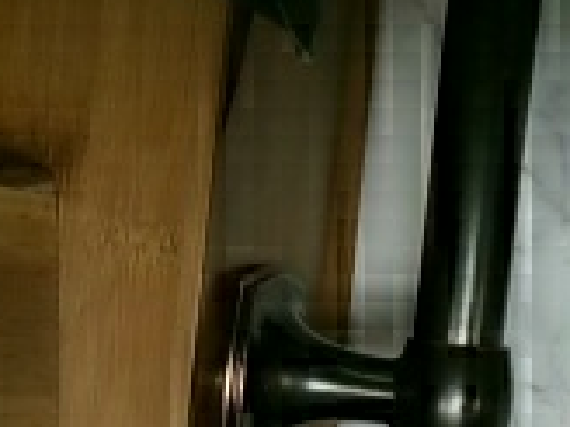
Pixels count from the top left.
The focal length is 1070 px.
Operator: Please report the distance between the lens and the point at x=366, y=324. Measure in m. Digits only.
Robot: 0.32
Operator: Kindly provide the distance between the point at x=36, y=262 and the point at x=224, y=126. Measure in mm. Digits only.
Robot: 45
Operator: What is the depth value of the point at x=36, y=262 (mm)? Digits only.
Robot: 213
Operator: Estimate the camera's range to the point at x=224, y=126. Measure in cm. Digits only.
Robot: 22
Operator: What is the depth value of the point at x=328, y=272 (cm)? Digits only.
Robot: 31
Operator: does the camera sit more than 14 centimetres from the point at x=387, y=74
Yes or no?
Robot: yes
